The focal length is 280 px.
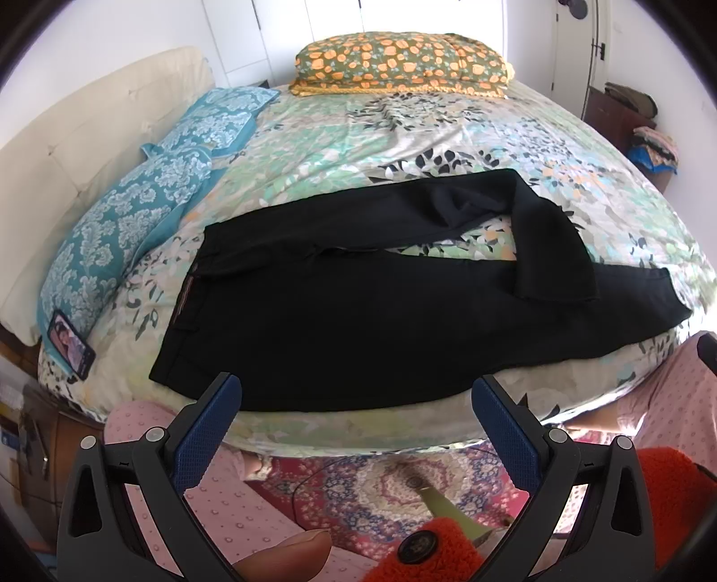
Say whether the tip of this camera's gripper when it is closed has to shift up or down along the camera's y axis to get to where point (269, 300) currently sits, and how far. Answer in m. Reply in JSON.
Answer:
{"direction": "up", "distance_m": 0.029}

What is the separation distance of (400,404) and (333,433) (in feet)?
0.265

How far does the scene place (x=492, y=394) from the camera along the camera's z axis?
0.296ft

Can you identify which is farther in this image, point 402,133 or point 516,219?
point 402,133

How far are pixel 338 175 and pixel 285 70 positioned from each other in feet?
6.383

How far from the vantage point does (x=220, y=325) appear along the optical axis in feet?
1.189

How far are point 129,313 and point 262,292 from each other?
1.077 feet

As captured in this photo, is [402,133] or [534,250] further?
[402,133]

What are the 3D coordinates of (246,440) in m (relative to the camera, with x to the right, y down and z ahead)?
(-0.133, 0.177, 0.288)

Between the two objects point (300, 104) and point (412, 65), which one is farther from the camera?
point (300, 104)

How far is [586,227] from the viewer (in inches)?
15.33

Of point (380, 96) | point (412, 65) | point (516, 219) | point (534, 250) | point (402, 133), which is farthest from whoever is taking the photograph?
point (380, 96)

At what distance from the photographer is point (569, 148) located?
56.5 cm

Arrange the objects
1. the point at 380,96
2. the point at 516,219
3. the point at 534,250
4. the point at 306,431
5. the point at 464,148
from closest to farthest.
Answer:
the point at 306,431
the point at 534,250
the point at 516,219
the point at 464,148
the point at 380,96

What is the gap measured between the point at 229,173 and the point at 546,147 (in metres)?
0.922

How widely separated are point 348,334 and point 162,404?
0.289 m

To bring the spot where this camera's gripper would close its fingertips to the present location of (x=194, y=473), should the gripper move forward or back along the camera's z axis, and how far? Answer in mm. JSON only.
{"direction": "back", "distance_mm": 67}

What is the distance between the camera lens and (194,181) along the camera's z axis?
2.054 ft

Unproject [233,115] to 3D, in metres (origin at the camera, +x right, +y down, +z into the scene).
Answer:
(-0.475, -0.705, 0.835)

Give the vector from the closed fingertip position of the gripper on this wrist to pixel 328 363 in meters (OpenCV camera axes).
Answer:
(-0.030, 0.043, 0.182)

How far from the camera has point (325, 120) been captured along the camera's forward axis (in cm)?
81.7

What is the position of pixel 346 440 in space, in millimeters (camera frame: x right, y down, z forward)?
(-9, 158, 274)

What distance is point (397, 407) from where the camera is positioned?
0.279m

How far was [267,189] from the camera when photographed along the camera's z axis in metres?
0.581

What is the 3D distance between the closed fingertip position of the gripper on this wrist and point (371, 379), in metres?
0.177

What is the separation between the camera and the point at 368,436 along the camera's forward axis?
272 millimetres

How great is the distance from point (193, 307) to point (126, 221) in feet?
1.226
